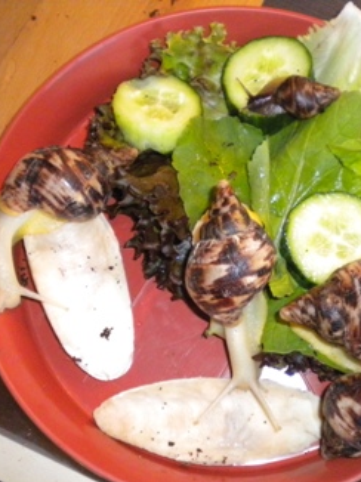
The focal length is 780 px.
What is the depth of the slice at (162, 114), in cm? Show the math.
Edges: (112, 111), (201, 111)
Physical span ≈ 4.7 cm
Apparent span = 201 - 112 = 89 px
Depth = focal length * physical span / apparent span = 780 * 4.7 / 89 = 41.2 cm
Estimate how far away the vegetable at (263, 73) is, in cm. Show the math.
Edges: (223, 89), (305, 46)
Physical span ≈ 4.9 cm
Apparent span = sqrt((305 - 223)^2 + (89 - 46)^2) = 93 px
Depth = focal length * physical span / apparent span = 780 * 4.9 / 93 = 41.1 cm
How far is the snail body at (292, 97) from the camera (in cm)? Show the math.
Edges: (247, 94), (340, 94)
Physical span ≈ 4.7 cm
Apparent span = 340 - 247 = 93 px
Depth = focal length * physical span / apparent span = 780 * 4.7 / 93 = 39.4 cm
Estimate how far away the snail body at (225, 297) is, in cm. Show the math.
Edges: (222, 180), (279, 429)
Physical span ≈ 12.7 cm
Apparent span = sqrt((279 - 222)^2 + (429 - 180)^2) = 255 px
Depth = focal length * physical span / apparent span = 780 * 12.7 / 255 = 38.8 cm
